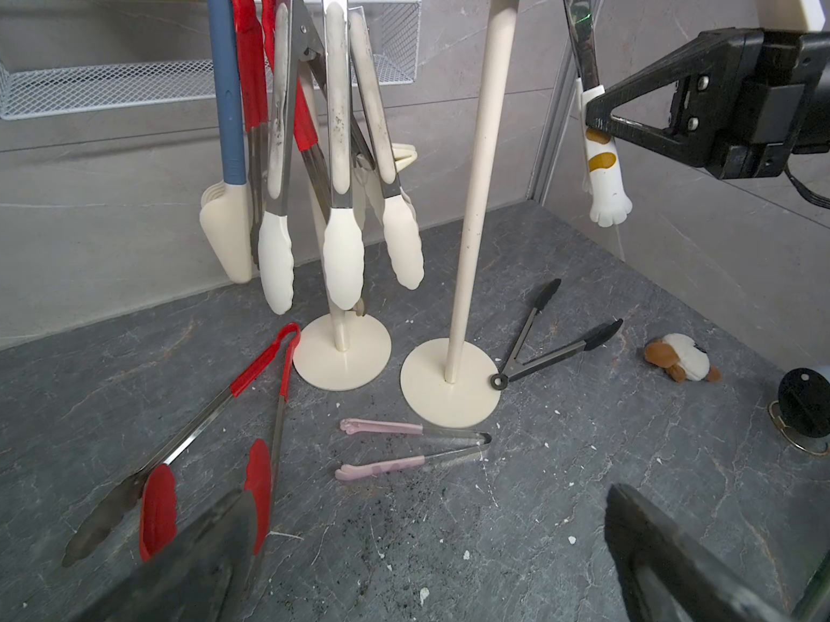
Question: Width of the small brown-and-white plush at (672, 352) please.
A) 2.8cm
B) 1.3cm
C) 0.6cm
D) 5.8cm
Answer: D)

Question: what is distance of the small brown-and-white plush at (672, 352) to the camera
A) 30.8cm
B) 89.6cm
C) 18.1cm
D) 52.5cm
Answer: D)

